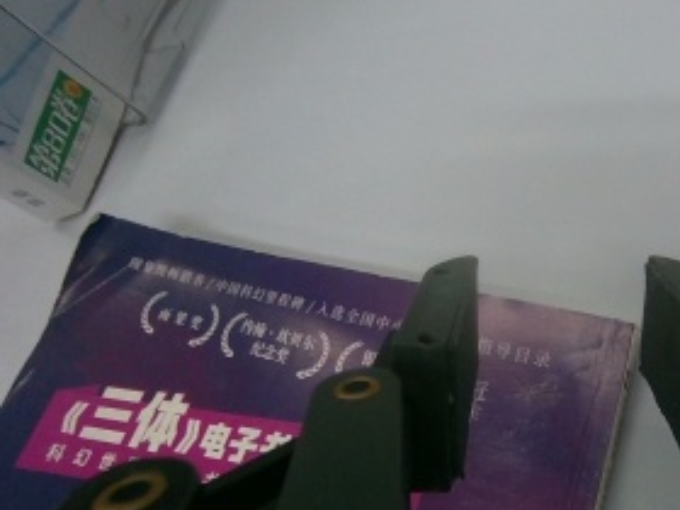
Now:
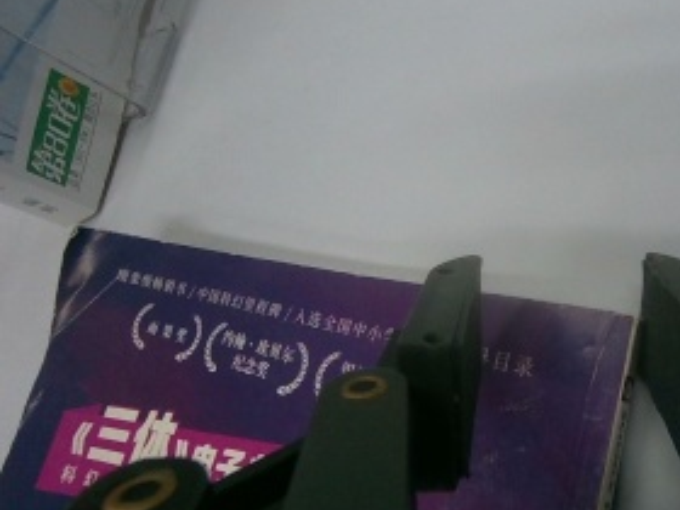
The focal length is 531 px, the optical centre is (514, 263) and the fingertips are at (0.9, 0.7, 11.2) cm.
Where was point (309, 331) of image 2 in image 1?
[332, 323]
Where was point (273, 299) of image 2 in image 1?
[294, 293]
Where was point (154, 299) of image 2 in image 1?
[168, 288]
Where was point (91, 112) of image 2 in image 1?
[90, 115]
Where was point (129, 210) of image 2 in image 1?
[122, 210]
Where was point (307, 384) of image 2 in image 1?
[327, 369]
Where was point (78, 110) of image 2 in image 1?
[79, 112]
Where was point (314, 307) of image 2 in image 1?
[337, 301]
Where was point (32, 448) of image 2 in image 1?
[15, 425]
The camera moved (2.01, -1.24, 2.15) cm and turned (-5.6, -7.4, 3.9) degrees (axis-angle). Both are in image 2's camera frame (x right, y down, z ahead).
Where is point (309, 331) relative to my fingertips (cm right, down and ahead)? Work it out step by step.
Same point in image 1: (332, 323)
Lens distortion: small
With the camera's turn undone = (332, 323) rotated by (5.6, 7.4, -3.9) degrees = (409, 279)
Parallax in x = 409 − 309 = 100 px
Pixels from centre = 409 − 514 = -105 px
Depth = (focal length × move right − pixels from centre × move ahead) / parallax = (531 × 2.01 − (-105) × 2.15) / 100 = (1067.31 − (-225.75)) / 100 = 1293.06 / 100 = 12.9 cm
Right of the camera = (x − centre x) × depth / focal length = (309 − 514) × 12.9 / 531 = -5.0 cm
Down from the camera = (y − centre y) × depth / focal length = (331 − 263) × 12.9 / 531 = 1.7 cm
Offset = (right, down, depth) − fingertips = (-5.0, 1.7, 12.9) − (0.9, 0.7, 11.2) = (-5.9, 1.0, 1.7) cm
Is that point where the fingertips would close? no
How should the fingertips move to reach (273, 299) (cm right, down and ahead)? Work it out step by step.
Same point in image 1: (294, 293)
Lens distortion: small
With the camera's turn undone = (294, 293) rotated by (5.6, 7.4, -3.9) degrees = (372, 253)
Parallax in x = 372 − 273 = 99 px
Pixels from centre = 372 − 514 = -142 px
Depth = (focal length × move right − pixels from centre × move ahead) / parallax = (531 × 2.01 − (-142) × 2.15) / 99 = (1067.31 − (-305.3)) / 99 = 1372.61 / 99 = 13.9 cm
Right of the camera = (x − centre x) × depth / focal length = (273 − 514) × 13.9 / 531 = -6.3 cm
Down from the camera = (y − centre y) × depth / focal length = (299 − 263) × 13.9 / 531 = 0.9 cm
Offset = (right, down, depth) − fingertips = (-6.3, 0.9, 13.9) − (0.9, 0.7, 11.2) = (-7.2, 0.2, 2.7) cm
Is that point where the fingertips would close? no
